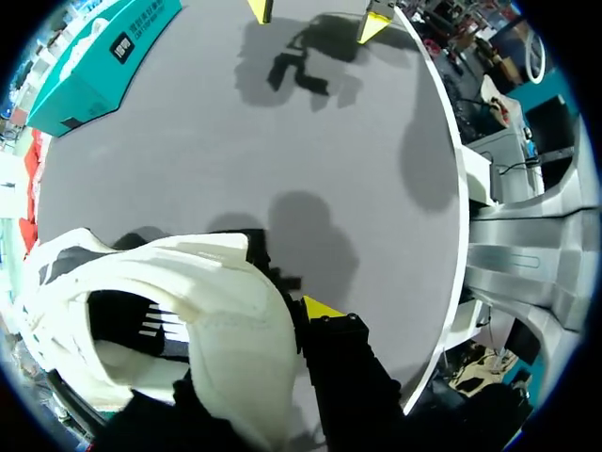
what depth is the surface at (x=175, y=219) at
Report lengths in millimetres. 218 millimetres
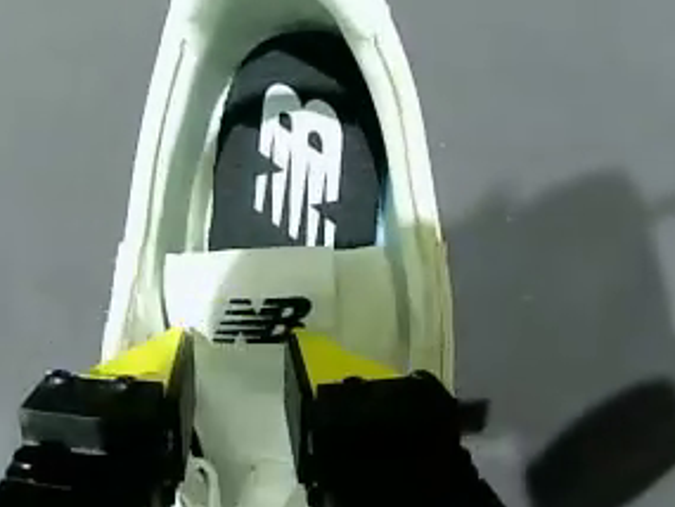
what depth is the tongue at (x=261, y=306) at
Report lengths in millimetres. 130 millimetres
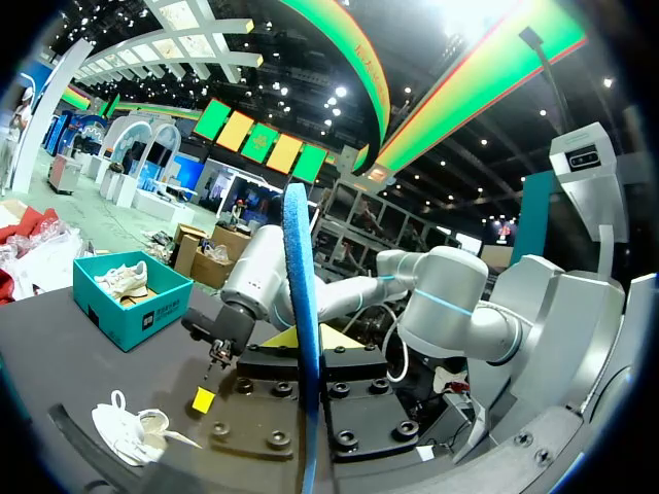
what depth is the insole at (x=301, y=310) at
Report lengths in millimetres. 83 millimetres
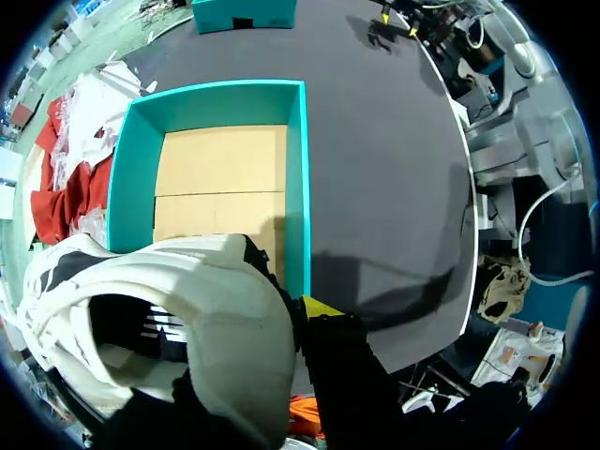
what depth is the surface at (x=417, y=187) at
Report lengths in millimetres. 417 millimetres
